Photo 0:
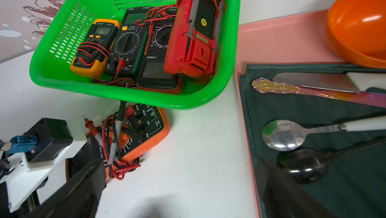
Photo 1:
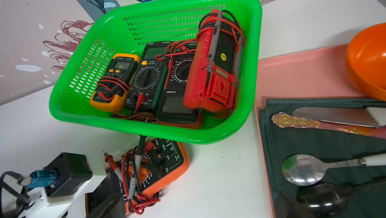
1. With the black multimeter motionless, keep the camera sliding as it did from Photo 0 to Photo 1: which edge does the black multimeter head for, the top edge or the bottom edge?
The bottom edge.
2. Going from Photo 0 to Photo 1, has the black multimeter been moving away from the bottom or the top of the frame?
The top.
